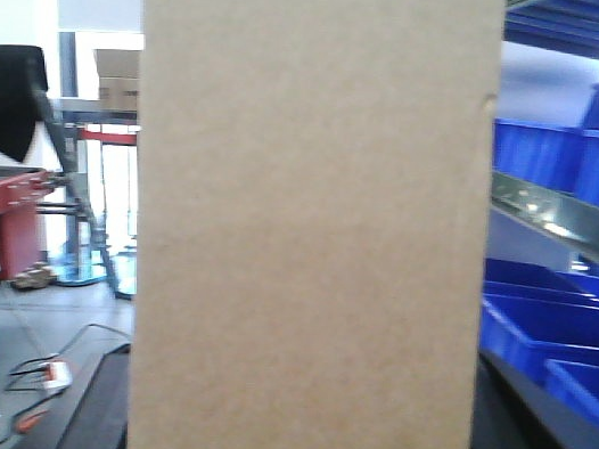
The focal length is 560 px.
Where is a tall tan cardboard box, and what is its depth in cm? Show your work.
Location: (317, 111)
Endpoints: (140, 247), (480, 258)
Size in pixels = sqrt((480 - 140)**2 + (258 - 247)**2) = 340 px
True size ~ 4.6 cm
Depth = focal length * true size / size in pixels = 560 * 4.6 / 340 = 7.6 cm
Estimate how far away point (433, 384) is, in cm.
7.8
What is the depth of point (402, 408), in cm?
7.7
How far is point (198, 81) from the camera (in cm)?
7.1
